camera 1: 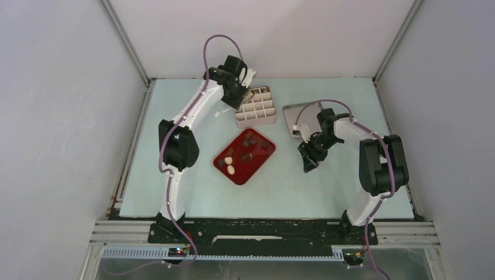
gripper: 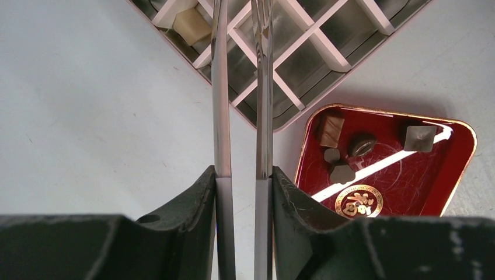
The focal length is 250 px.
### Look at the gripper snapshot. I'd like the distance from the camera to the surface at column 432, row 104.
around 25.2 cm

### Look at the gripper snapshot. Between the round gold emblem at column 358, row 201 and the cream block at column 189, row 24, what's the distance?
around 26.4 cm

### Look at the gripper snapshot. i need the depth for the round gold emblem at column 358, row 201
around 29.9 cm

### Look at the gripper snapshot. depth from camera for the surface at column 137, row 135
around 29.9 cm

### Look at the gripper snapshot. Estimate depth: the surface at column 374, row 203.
around 29.8 cm

